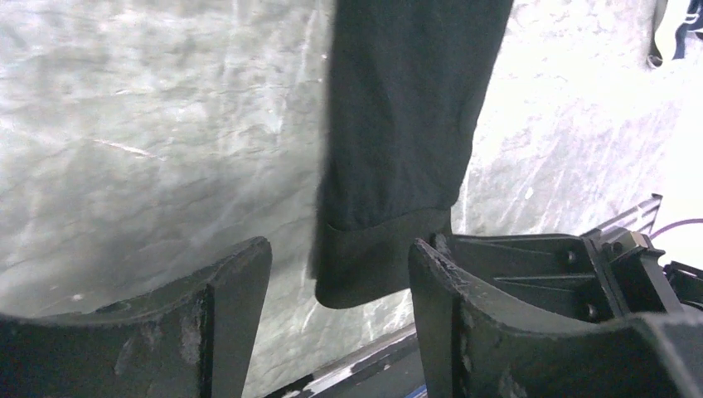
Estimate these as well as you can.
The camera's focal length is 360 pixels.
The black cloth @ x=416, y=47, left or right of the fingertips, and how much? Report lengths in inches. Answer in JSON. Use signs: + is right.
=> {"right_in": 1.4}
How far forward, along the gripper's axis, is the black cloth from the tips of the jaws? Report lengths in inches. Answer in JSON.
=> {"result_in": 2.9}
